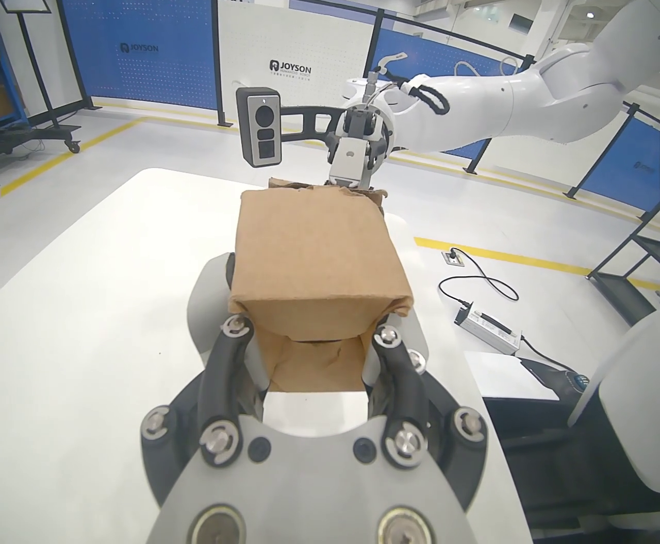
The cardboard @ (319, 271) is how far from the camera?
A: 14 mm B: 52 mm C: 27 mm D: 100 mm
D
Next: overall length of the cardboard @ (319, 271).
A: 110 mm B: 58 mm C: 208 mm
A
Determine whether the cardboard @ (319, 271) is narrower than 50 mm.
A: No B: Yes
A
